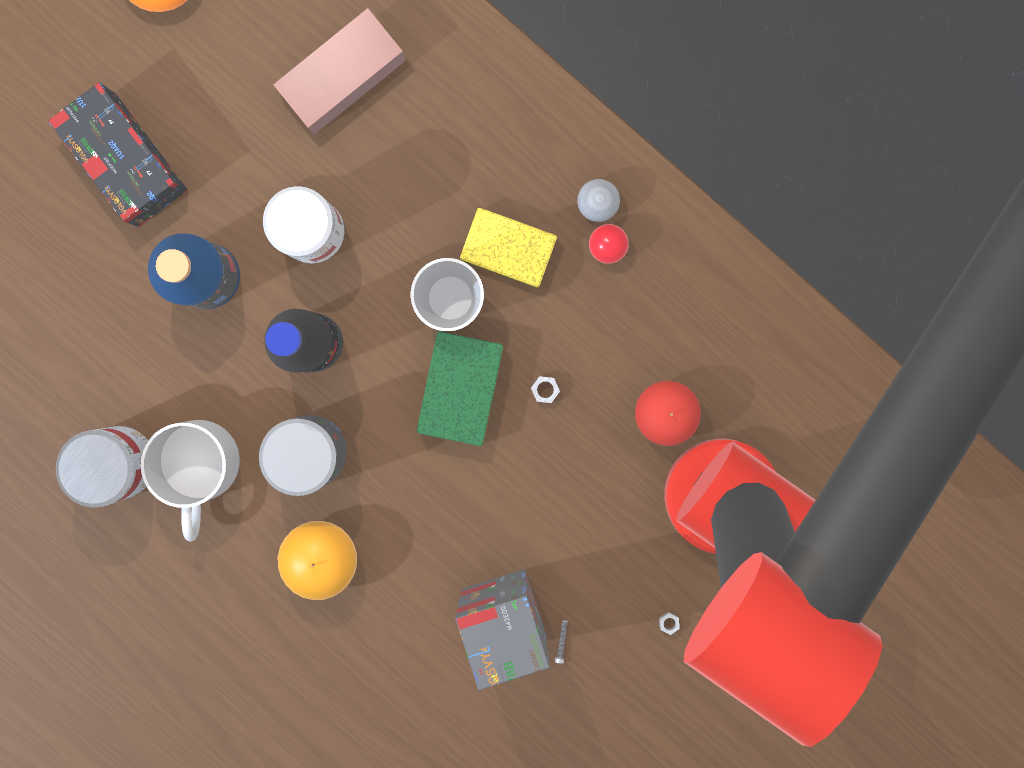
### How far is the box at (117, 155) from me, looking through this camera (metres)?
1.60 m

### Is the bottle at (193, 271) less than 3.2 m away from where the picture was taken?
yes

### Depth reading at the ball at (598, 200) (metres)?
1.63 m

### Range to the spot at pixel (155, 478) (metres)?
1.63 m

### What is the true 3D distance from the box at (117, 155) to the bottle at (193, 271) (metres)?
0.17 m

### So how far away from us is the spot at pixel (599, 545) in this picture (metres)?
1.68 m

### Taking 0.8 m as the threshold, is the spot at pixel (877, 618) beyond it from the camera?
yes

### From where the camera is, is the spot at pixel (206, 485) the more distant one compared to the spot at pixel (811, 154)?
no

